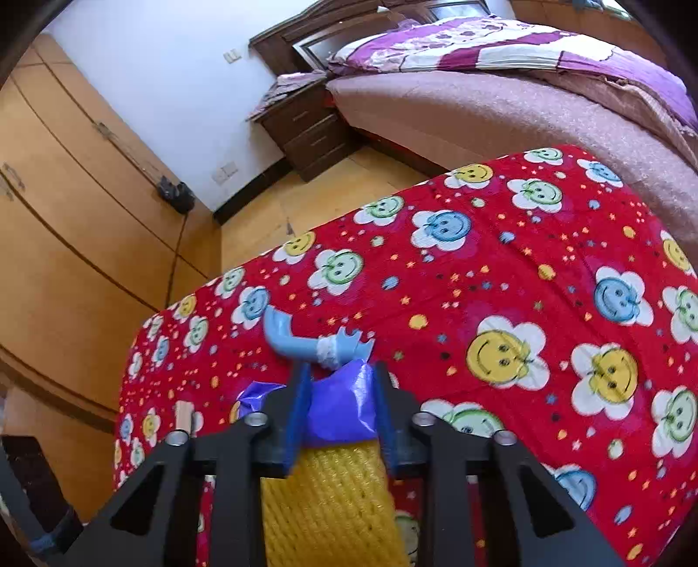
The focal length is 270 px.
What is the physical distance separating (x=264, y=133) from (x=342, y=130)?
55.3 cm

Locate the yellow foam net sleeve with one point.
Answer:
[332,501]

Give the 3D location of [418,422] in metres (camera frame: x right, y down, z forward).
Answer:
(0.022, 0.038, 0.073)

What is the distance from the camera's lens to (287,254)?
0.21 metres

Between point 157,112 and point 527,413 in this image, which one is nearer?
point 527,413

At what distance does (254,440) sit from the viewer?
69mm

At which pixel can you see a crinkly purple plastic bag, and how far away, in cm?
[340, 404], 9.7 cm

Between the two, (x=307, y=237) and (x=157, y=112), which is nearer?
(x=307, y=237)

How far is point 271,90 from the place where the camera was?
121.7 centimetres

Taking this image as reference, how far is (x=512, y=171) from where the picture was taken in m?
0.15

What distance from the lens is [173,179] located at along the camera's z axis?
1.33m

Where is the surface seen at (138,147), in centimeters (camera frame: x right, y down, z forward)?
(-119.5, -87.7, 104.3)

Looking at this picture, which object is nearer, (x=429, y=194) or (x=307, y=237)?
(x=429, y=194)

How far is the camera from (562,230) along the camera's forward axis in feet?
0.37

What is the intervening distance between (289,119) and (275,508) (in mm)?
1560

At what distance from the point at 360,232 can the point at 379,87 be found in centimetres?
97.7

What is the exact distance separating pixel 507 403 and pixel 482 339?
0.03 m

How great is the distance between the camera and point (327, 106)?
3.992 feet

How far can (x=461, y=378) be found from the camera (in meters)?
0.11
